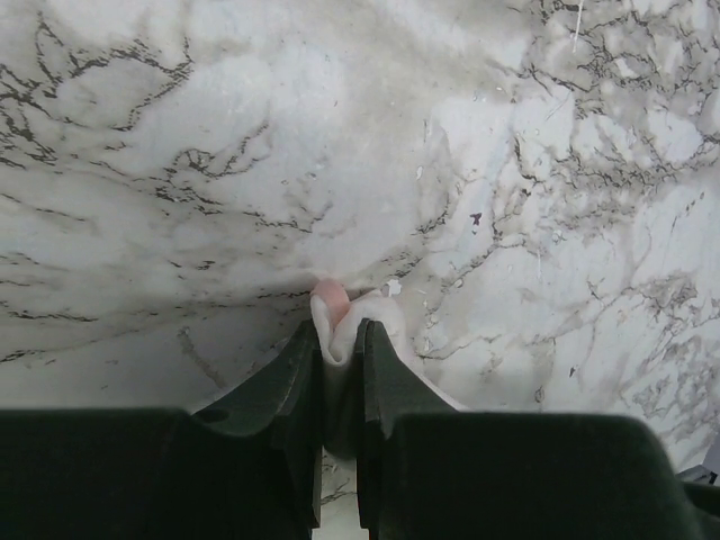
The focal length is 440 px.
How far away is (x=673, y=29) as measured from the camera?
0.22 metres

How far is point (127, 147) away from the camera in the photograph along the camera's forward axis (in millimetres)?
106

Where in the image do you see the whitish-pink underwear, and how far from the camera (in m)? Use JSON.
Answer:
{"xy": [333, 302], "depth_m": 0.149}

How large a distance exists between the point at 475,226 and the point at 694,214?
22.3cm

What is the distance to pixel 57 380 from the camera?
0.11 m

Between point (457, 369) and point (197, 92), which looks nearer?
point (197, 92)

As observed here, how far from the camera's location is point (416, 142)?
0.503 feet

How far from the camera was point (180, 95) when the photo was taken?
10.9cm

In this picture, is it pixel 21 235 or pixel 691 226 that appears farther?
pixel 691 226

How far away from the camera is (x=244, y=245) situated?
0.13 meters

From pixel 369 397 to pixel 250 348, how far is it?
72mm

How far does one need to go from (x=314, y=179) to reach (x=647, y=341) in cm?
31.5

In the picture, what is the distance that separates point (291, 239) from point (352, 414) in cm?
5.7

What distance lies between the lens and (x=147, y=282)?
0.12 m

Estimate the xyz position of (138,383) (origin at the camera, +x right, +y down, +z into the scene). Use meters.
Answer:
(-0.065, 0.031, 0.126)

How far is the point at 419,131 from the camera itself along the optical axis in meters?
0.15

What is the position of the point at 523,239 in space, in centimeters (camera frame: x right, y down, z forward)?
(7.5, -1.7, 20.5)

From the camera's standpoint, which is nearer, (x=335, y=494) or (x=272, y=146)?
(x=272, y=146)
